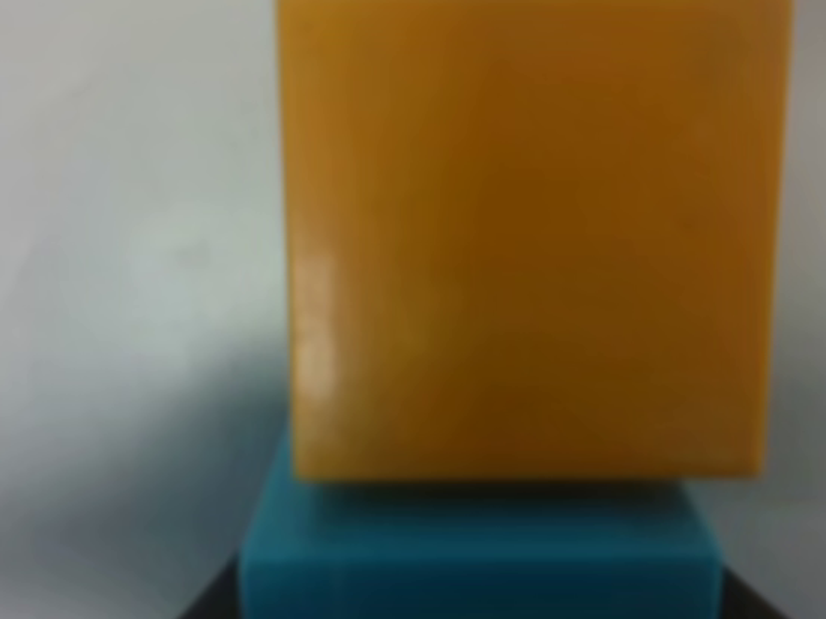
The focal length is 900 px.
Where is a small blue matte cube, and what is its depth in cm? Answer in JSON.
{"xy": [479, 600], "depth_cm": 7.7}
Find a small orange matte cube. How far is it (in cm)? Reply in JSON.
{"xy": [532, 230], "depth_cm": 7.7}
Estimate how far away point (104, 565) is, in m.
0.10
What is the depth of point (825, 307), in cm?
11.5
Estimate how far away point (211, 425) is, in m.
0.12
